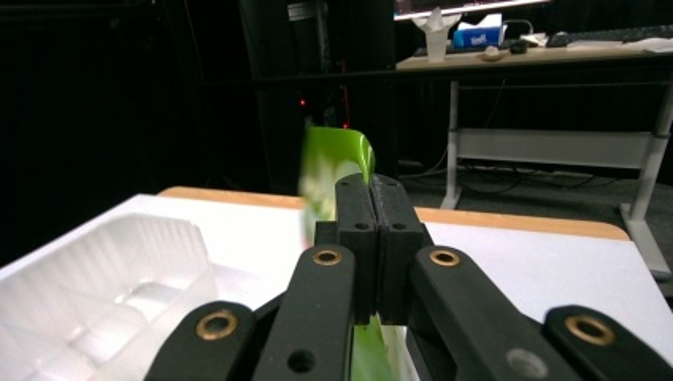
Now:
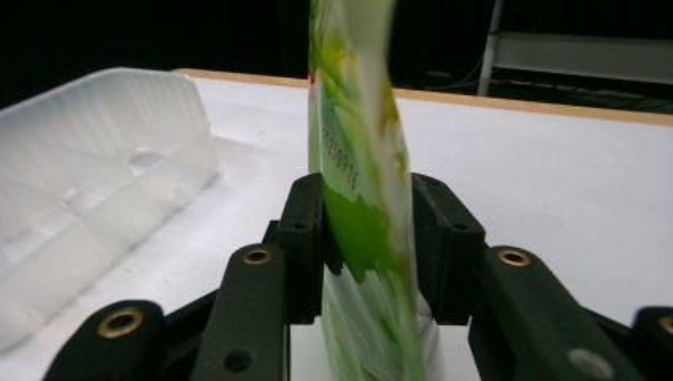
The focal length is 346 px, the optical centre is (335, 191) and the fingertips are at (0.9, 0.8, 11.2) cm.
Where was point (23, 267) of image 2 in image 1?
out of view
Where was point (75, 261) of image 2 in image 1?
out of view
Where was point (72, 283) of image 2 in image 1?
out of view
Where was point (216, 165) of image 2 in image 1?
[216, 294]
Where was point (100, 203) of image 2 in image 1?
[117, 353]
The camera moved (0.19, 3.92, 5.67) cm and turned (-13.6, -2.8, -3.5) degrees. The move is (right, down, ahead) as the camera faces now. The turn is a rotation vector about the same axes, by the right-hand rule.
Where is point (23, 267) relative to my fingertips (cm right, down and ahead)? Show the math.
Match in image 1: out of view, so can't triangulate
Depth ≈ 20.0 cm
Right of the camera ≈ -18.2 cm
Down from the camera ≈ 4.4 cm
From the fingertips = (right, down, depth) - fingertips = (-18.2, 4.4, 20.0) - (0.9, 0.8, 11.2) = (-19.1, 3.6, 8.8) cm
Between the fingers? no
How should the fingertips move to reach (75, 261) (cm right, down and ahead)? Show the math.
Match in image 1: out of view, so can't triangulate
Depth ≈ 22.7 cm
Right of the camera ≈ -17.3 cm
Down from the camera ≈ 4.6 cm
From the fingertips = (right, down, depth) - fingertips = (-17.3, 4.6, 22.7) - (0.9, 0.8, 11.2) = (-18.2, 3.8, 11.5) cm
Between the fingers? no
